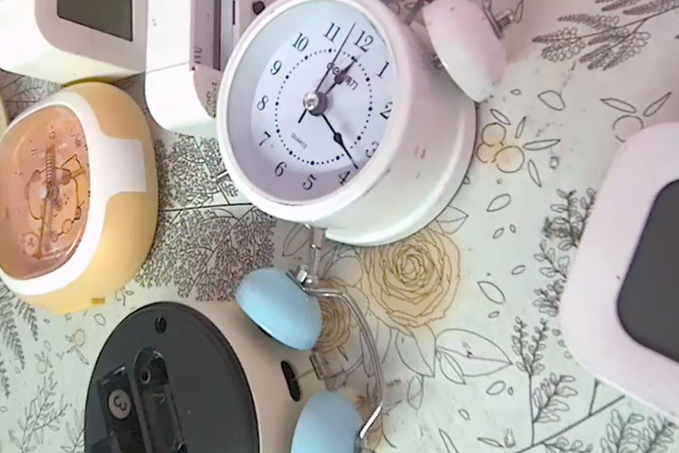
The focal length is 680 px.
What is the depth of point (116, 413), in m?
0.26
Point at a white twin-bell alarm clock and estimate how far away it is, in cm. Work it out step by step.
Pixel: (365, 67)
Edge pixels: (251, 27), (475, 115)
Apparent span = √((475 - 251)² + (115 - 27)²) = 241 px
Actual span ≈ 8.1 cm
Distance from the camera = focal length · actual span / apparent span = 680 · 8.1 / 241 = 22.9 cm
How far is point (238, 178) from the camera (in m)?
0.23
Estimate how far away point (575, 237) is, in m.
0.22
